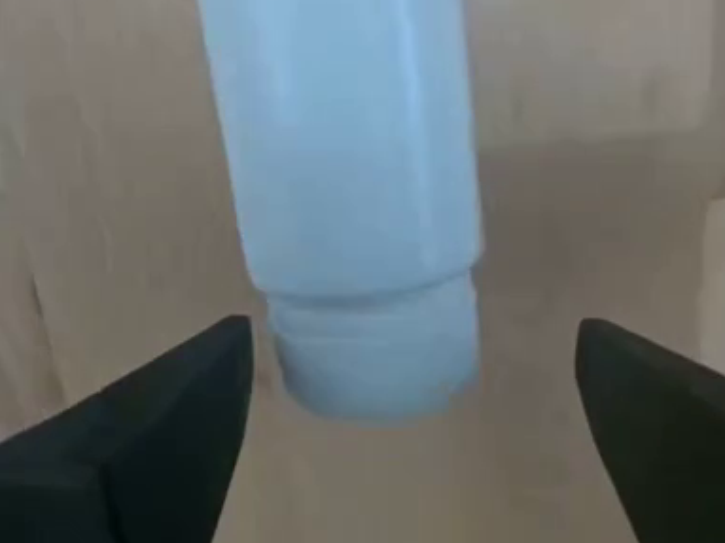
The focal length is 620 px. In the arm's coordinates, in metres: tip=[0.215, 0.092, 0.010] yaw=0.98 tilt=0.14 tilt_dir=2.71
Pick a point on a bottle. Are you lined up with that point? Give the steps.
Bottle: pixel (330, 6)
Spot straight below the gripper: (416, 354)
Gap right in the picture ~ -0.013 m
Gap up in the picture ~ 0.056 m
Picture right, in the arm's axes = (cos(yaw), sin(yaw)) = (cos(0.98), sin(0.98)) = (0.557, 0.830)
Picture up, in the arm's axes = (-sin(yaw), cos(yaw)) = (-0.830, 0.557)
Move = gap right * picture right + gap up * picture up = -0.013 * (0.557, 0.830) + 0.056 * (-0.830, 0.557) = (-0.054, 0.020) m
Target = tip + move = (0.215, 0.092) + (-0.054, 0.020) = (0.161, 0.112) m
Distance to move = sqrt((-0.054)**2 + 0.020**2) = 0.058 m
Lined up (within 0.02 m)? 0.058 >= 0.02, so no
